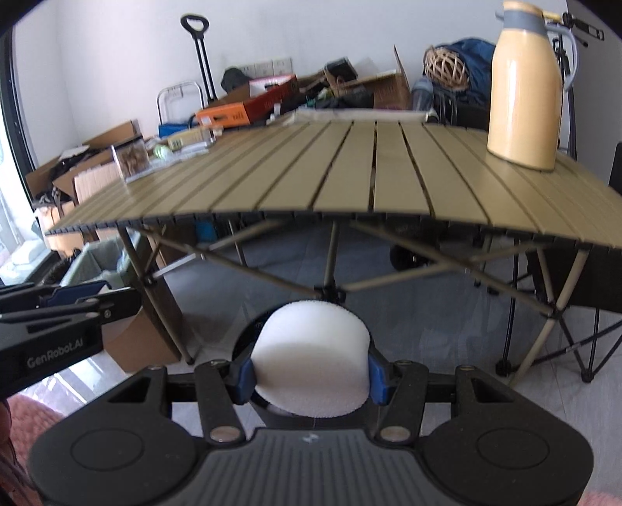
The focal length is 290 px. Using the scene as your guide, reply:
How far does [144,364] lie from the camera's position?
2.392 ft

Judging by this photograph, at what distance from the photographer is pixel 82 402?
2.102ft

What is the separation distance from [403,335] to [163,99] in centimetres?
161.9

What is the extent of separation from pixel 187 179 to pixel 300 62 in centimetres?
102.0

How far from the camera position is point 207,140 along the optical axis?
681mm

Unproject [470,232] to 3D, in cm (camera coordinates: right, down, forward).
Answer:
(14.9, -4.5, 24.1)

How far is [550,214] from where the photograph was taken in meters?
0.244

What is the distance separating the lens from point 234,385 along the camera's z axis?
0.295ft

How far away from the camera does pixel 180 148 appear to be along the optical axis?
696mm

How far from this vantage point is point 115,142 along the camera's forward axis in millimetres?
1346

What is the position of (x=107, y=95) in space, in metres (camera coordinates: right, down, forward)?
(-1.275, -1.144, 1.167)

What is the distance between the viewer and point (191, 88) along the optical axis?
1.156 metres

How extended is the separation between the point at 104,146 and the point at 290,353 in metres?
2.042

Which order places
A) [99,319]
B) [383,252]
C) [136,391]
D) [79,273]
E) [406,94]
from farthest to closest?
1. [383,252]
2. [406,94]
3. [79,273]
4. [99,319]
5. [136,391]

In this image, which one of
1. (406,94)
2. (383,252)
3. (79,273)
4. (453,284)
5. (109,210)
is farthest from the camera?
(383,252)

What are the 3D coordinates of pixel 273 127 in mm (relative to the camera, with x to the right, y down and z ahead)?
(-110, -429, 726)

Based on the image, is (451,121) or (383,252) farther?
(383,252)

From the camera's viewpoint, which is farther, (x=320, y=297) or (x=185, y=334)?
(x=185, y=334)

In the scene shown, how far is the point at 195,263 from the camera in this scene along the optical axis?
45.07 inches

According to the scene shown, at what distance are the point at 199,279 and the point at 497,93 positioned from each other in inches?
42.77

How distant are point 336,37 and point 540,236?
1.240 metres

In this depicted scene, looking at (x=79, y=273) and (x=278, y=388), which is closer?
(x=278, y=388)

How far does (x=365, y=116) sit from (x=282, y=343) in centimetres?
76.3
